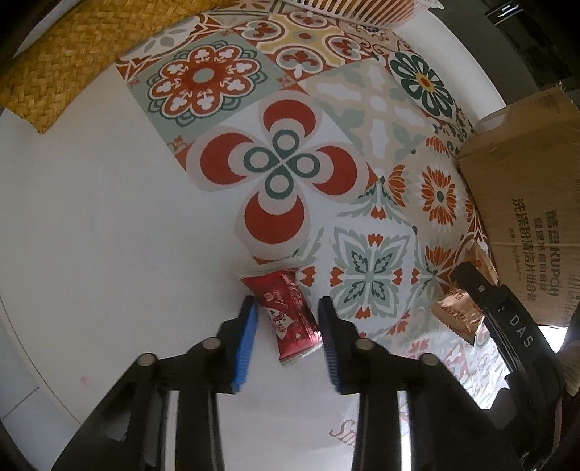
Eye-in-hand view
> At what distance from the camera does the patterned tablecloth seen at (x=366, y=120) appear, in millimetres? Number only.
140
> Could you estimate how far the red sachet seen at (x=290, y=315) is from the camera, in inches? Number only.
4.4
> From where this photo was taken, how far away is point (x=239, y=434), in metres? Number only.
0.123
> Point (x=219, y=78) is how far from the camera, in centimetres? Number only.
11.9
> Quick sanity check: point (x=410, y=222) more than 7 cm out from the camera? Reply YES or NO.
YES
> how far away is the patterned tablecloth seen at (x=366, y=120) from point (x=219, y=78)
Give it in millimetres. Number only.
112
